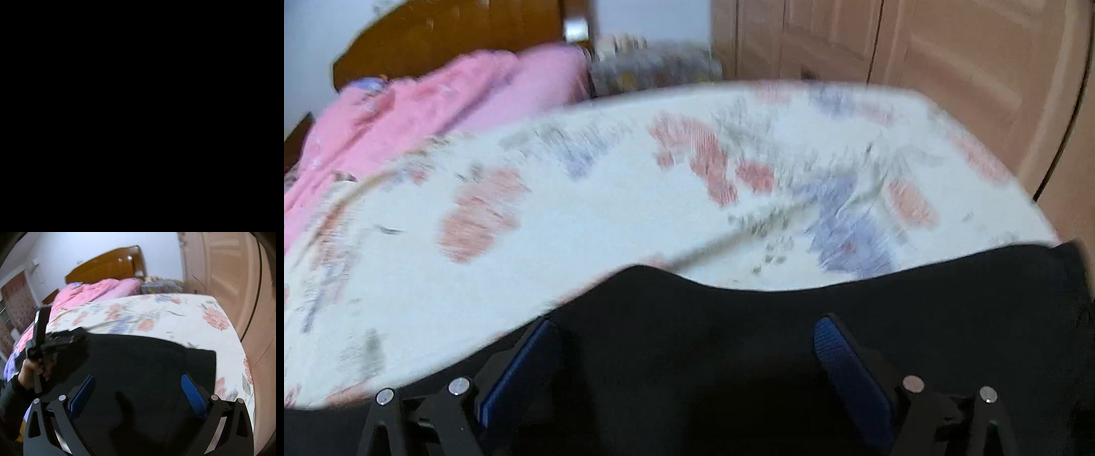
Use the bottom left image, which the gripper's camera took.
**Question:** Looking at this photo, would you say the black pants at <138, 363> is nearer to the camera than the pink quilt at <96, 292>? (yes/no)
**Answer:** yes

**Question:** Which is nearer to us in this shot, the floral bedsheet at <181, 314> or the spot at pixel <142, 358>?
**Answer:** Looks like the spot at pixel <142, 358>.

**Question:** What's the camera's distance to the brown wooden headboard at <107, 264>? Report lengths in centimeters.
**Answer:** Close to 132 cm.

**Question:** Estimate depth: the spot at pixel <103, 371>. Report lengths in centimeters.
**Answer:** 20 cm from the camera.

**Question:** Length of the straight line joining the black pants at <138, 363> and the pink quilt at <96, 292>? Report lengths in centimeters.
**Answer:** Estimated: 120 cm.

